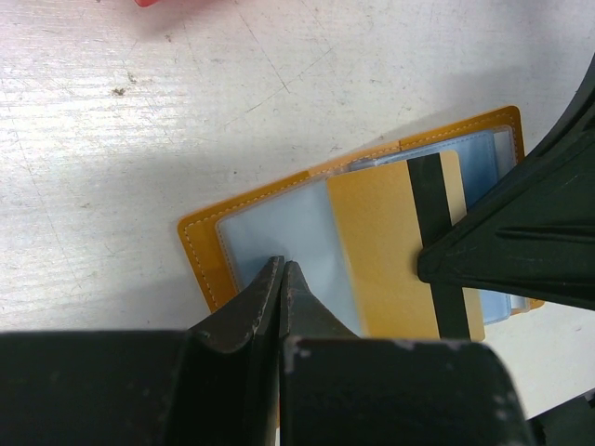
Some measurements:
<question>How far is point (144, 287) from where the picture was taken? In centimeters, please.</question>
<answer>around 13.7 cm</answer>
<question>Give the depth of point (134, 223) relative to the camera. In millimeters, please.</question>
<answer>around 132 mm</answer>
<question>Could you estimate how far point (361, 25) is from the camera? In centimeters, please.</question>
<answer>around 15.4 cm</answer>
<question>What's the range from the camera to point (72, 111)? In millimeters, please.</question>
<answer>around 119 mm</answer>
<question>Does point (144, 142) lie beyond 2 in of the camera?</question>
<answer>yes</answer>
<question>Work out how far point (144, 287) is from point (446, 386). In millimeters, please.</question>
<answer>around 127 mm</answer>
